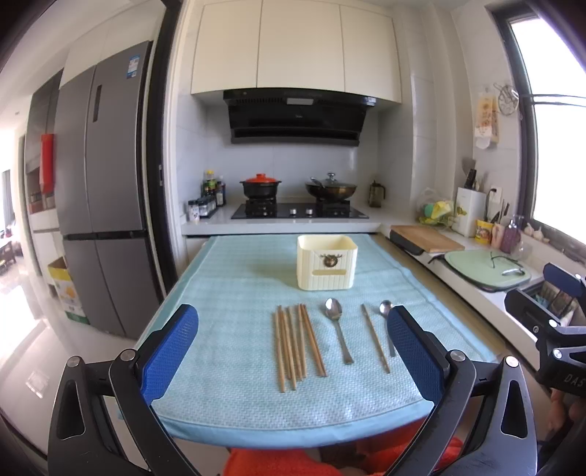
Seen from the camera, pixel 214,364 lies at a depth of thirty-six centimetres.
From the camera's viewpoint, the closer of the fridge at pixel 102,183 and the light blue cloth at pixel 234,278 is the light blue cloth.
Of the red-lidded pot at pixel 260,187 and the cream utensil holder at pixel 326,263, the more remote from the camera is the red-lidded pot.
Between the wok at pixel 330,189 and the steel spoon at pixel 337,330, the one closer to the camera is the steel spoon.
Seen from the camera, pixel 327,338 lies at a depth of forty-three centimetres.
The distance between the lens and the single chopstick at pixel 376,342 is forty-two centimetres.
